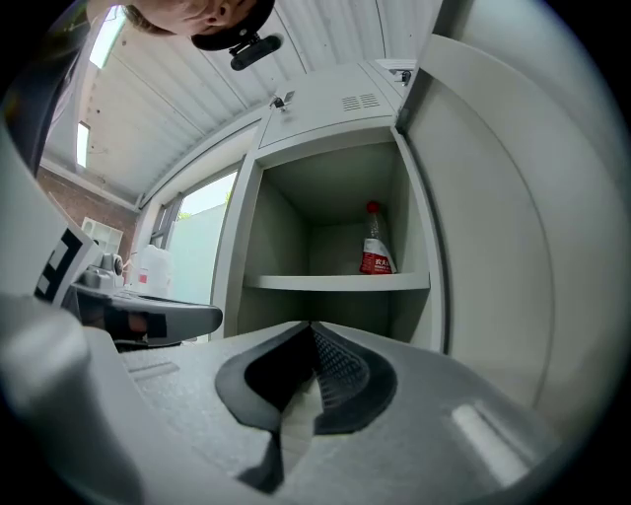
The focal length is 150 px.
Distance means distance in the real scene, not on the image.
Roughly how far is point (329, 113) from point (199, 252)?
1.784 metres

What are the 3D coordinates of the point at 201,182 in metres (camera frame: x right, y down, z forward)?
(-1.655, -0.971, 1.765)

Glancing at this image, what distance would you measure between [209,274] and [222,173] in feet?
4.261

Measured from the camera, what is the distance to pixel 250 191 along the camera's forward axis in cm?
23.7

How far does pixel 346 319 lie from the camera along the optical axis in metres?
0.498

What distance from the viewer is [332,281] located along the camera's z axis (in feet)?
0.656

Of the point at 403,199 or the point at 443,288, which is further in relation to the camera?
the point at 403,199

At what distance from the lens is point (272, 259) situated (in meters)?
0.351

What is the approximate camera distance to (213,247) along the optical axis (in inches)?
52.55

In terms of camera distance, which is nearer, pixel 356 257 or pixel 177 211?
pixel 356 257

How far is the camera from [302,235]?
0.523 meters

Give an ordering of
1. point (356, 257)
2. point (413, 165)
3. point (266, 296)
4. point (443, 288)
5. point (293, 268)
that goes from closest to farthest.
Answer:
point (443, 288) < point (413, 165) < point (266, 296) < point (293, 268) < point (356, 257)

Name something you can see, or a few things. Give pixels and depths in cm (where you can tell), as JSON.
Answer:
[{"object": "shelf", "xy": [335, 282], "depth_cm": 19.8}, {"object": "open locker door", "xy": [512, 257]}, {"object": "red label", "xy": [375, 258], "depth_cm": 34.5}]

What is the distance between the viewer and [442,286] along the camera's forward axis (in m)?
0.107

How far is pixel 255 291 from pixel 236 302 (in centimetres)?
9.1

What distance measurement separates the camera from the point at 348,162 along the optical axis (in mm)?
285

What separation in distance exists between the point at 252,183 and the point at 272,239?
0.480 ft

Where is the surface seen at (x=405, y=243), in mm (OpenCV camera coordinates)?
(176, -12, 264)
